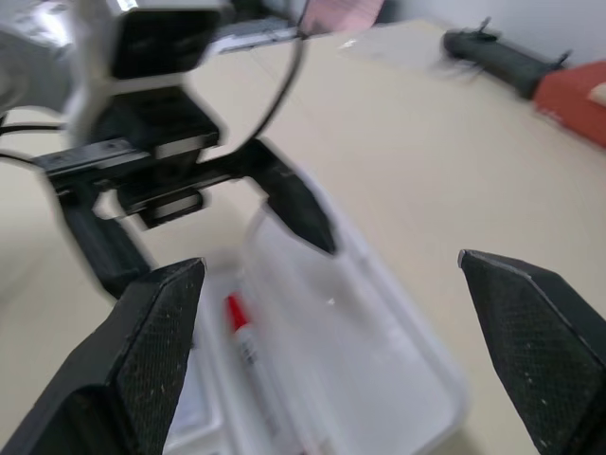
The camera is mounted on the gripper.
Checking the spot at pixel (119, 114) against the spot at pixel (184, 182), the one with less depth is the spot at pixel (119, 114).
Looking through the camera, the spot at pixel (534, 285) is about 3 in away.
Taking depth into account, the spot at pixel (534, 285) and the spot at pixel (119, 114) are 7 in apart.
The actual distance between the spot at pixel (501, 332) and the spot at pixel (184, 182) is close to 6 in.
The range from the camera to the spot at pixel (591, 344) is 2 in.
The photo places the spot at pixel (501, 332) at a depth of 3 in.
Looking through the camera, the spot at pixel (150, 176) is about 7 in away.
